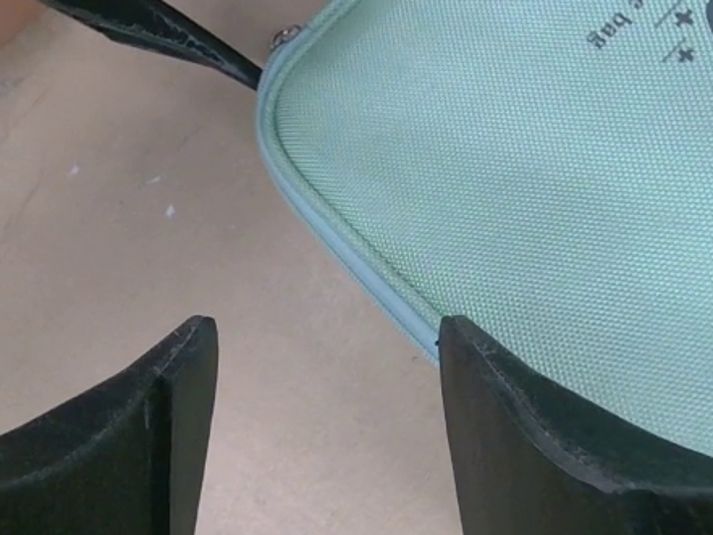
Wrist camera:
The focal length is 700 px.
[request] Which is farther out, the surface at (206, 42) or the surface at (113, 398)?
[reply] the surface at (206, 42)
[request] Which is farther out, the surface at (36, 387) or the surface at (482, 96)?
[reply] the surface at (36, 387)
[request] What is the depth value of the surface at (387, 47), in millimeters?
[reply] 247 mm
